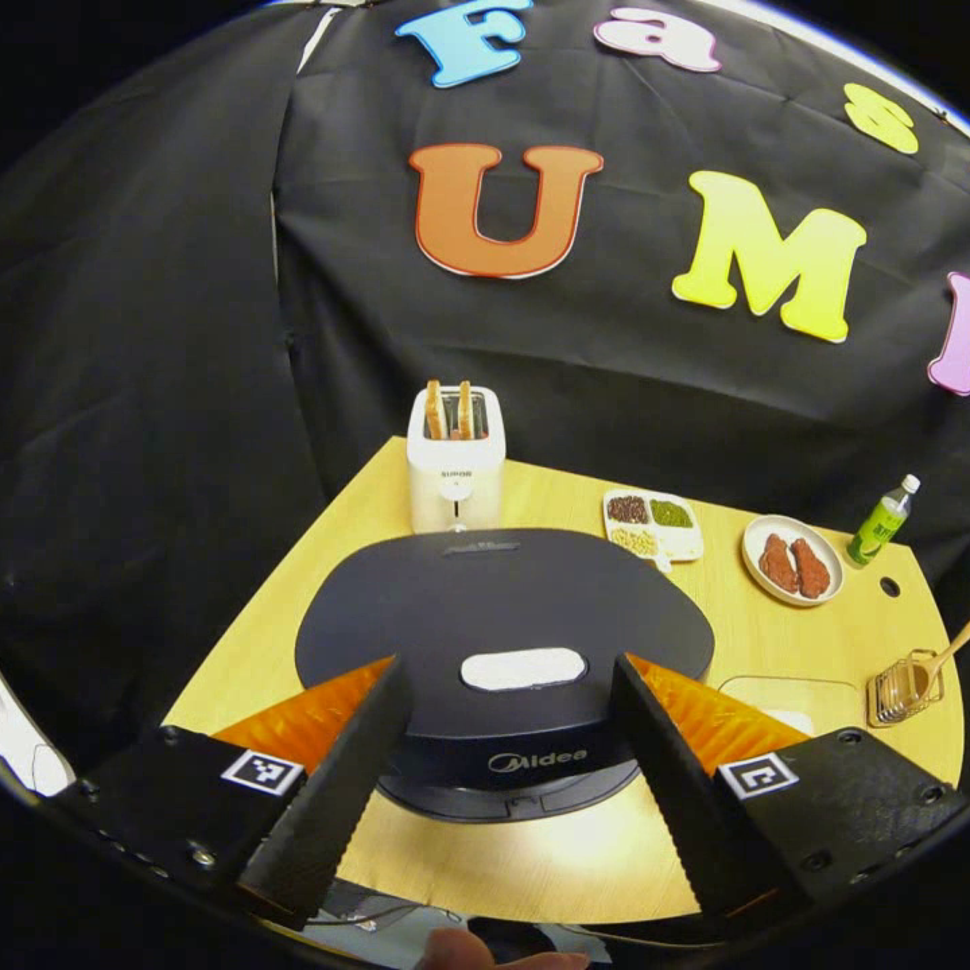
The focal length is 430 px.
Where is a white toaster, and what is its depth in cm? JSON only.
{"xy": [456, 466], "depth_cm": 47.1}
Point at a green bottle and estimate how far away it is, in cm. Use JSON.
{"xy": [887, 516], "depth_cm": 51.3}
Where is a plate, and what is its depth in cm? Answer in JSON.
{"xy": [773, 523], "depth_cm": 64.2}
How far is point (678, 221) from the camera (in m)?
0.510
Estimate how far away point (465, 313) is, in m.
0.645
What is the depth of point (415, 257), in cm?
59.2
